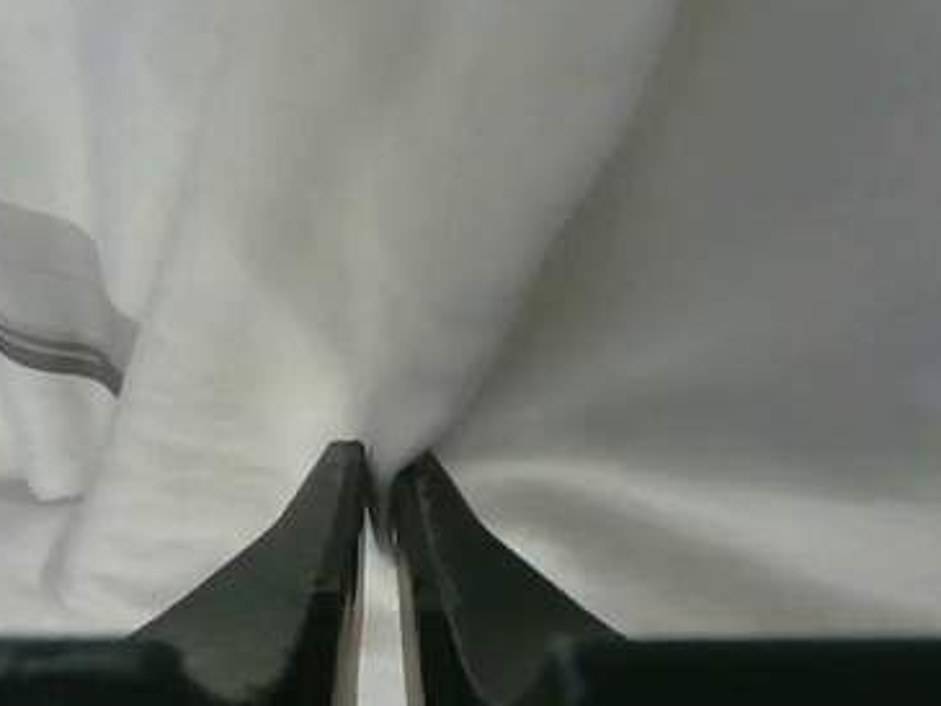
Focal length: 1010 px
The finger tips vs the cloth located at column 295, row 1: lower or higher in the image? lower
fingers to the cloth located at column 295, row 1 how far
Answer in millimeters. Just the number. 67
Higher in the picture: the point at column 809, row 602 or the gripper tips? the gripper tips
